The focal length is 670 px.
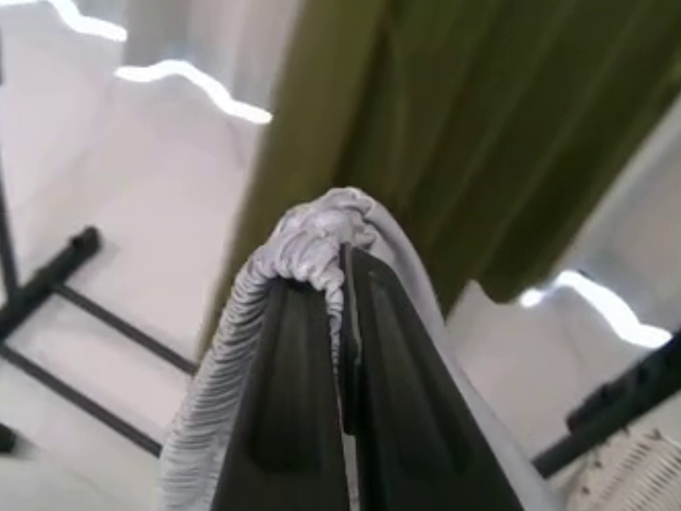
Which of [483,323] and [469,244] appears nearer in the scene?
[469,244]

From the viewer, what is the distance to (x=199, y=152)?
136.0 centimetres

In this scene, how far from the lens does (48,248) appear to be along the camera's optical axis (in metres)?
1.105

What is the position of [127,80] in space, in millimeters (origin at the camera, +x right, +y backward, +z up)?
(-471, -1436, 386)

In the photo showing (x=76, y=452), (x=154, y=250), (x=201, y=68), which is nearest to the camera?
(x=76, y=452)

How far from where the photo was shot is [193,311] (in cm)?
111.3

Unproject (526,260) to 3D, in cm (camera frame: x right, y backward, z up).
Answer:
(17.8, -66.1, -0.6)

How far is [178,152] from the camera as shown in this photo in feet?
4.404

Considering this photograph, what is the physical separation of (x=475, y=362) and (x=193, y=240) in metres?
0.561

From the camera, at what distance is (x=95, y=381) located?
982mm

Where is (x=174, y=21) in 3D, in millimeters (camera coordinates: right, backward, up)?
(-359, -1414, 504)

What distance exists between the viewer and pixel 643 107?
535mm

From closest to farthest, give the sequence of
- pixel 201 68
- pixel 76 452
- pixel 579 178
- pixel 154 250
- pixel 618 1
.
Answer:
pixel 618 1, pixel 579 178, pixel 76 452, pixel 154 250, pixel 201 68

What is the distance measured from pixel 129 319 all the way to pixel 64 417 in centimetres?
19.7

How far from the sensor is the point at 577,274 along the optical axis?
1.362 meters

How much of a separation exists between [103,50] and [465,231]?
46.51 inches

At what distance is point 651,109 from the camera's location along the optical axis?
21.10 inches

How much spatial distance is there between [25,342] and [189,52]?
2.548 ft

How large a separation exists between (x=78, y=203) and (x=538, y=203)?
0.875 metres

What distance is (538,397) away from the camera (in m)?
1.204

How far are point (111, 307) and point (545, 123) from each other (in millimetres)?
784

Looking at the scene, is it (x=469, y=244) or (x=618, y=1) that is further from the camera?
(x=469, y=244)

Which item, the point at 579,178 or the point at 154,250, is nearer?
the point at 579,178
